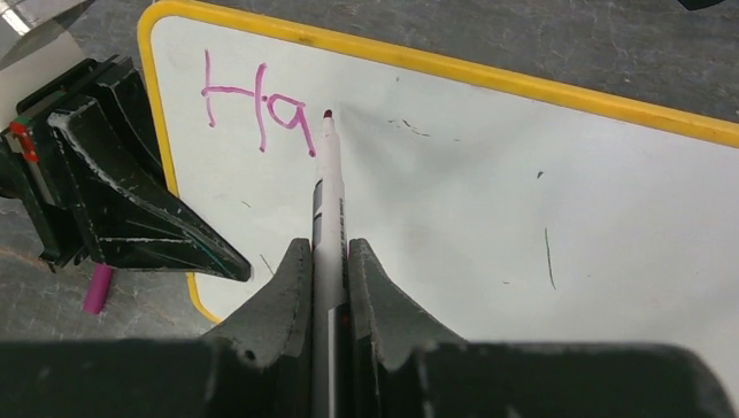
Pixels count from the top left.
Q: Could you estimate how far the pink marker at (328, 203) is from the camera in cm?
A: ~14.6cm
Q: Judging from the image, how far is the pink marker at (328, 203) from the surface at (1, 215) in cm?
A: ~34.7cm
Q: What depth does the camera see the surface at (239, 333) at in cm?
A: ~7.8cm
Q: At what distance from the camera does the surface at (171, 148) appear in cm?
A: ~22.7cm
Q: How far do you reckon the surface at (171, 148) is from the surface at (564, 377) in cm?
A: ~22.3cm
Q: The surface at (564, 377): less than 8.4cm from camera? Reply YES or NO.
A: YES
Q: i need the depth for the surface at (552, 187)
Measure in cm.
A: ~18.4cm
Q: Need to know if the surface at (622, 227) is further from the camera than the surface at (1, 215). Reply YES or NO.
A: NO
